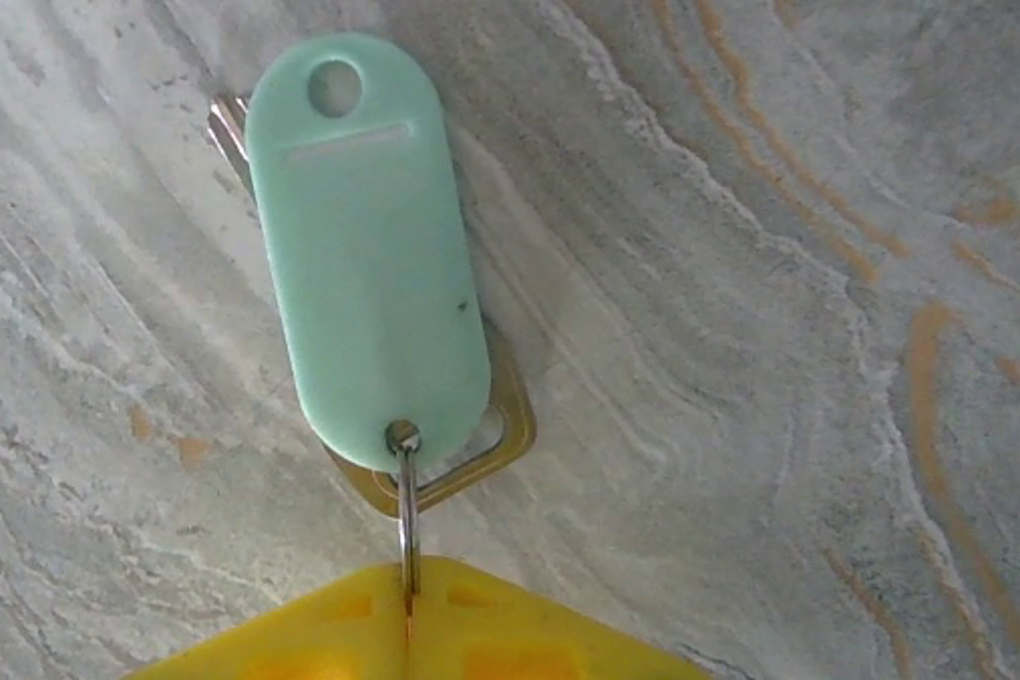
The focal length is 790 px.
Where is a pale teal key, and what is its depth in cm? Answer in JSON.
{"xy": [359, 200], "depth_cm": 8.6}
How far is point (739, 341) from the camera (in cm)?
8.5
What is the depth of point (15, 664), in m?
0.116
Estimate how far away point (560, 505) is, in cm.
9.3
